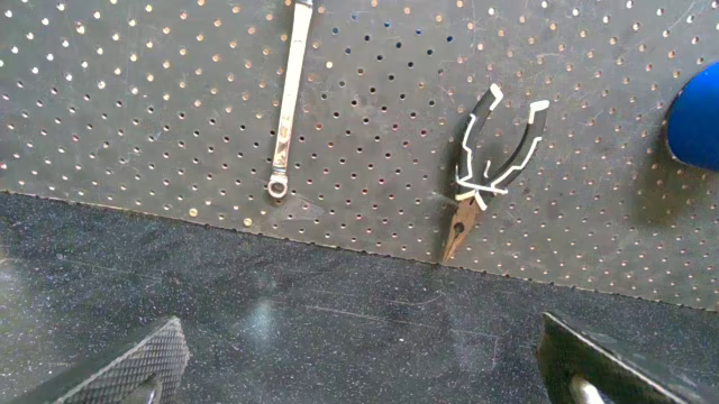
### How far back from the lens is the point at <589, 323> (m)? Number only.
0.35

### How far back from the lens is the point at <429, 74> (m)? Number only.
0.30

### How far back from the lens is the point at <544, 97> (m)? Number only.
0.31

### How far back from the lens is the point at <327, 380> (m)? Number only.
0.24

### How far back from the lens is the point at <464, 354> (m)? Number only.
0.29

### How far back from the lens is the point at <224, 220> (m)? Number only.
0.35

